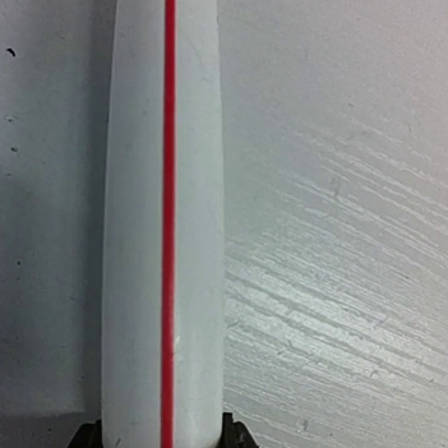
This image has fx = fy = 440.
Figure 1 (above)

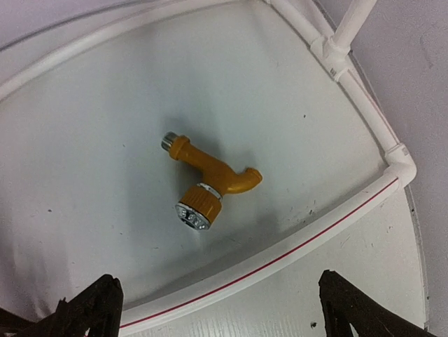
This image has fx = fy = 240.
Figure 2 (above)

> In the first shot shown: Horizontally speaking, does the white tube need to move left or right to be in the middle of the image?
right
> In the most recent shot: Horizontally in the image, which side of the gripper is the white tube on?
right
